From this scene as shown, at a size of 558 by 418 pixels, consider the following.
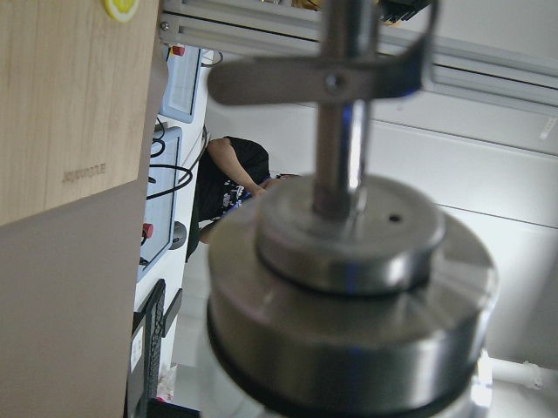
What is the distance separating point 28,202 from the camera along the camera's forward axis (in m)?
0.284

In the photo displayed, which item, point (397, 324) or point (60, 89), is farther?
point (60, 89)

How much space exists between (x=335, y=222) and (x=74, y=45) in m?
0.277

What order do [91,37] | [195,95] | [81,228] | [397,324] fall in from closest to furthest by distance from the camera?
[397,324]
[91,37]
[81,228]
[195,95]

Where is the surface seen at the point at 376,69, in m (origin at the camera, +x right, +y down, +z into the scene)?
(0.022, -0.032, 0.093)

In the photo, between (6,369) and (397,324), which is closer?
(397,324)

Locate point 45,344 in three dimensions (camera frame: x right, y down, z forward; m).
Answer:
(-0.220, 0.128, 0.377)

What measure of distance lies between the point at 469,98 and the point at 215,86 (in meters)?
0.468

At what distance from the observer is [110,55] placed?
35.4cm

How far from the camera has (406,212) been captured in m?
0.128

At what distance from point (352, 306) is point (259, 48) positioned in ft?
1.412

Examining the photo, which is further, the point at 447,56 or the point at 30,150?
the point at 447,56

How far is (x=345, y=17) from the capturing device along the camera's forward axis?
0.094 m

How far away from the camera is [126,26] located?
372 millimetres

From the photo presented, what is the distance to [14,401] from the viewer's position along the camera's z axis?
1.126 ft

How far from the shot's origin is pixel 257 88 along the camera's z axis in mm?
96

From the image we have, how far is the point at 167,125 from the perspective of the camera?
2.903 ft

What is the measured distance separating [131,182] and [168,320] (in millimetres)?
840

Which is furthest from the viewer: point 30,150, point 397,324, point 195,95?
point 195,95

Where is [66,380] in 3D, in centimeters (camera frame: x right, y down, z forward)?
(-23.0, 18.6, 43.4)

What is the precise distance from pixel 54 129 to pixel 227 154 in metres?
1.487

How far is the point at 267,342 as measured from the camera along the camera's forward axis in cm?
10.8

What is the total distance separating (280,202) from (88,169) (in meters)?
0.282
